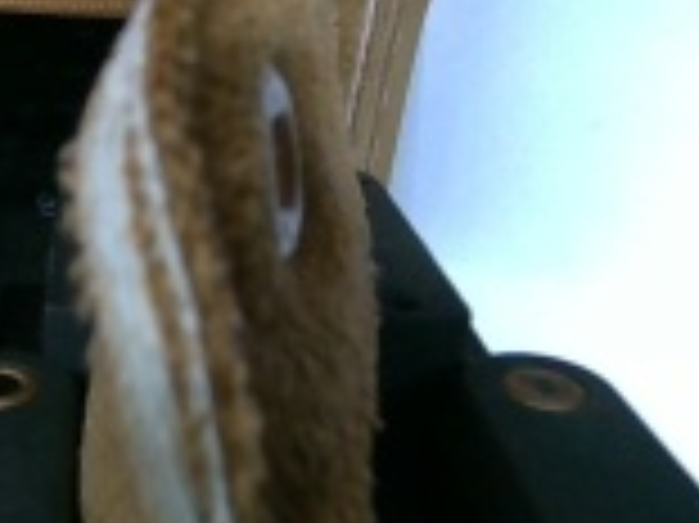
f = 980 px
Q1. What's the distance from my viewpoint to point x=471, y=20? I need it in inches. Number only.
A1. 14.0

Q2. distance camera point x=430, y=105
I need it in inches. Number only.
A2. 14.2

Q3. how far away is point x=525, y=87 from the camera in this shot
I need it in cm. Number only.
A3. 35.9

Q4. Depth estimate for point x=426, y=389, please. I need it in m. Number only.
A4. 0.084

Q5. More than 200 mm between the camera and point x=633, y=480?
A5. no

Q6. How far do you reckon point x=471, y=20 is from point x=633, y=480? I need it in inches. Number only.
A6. 11.9

